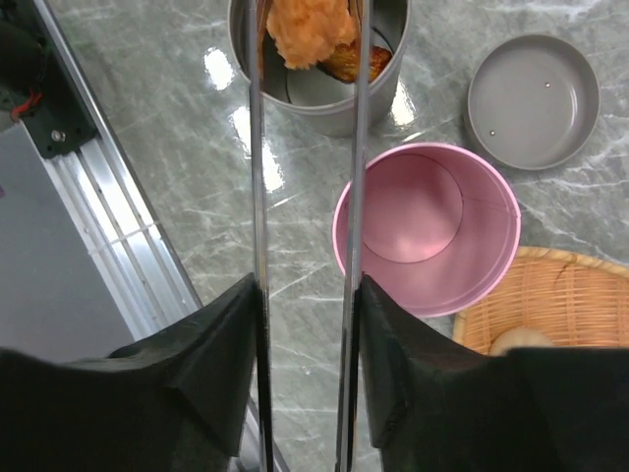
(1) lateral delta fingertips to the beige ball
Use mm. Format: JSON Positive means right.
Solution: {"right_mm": 188}
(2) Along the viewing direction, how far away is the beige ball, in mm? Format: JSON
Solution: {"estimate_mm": 352}
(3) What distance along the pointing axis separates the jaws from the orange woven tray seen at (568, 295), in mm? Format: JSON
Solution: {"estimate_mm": 101}
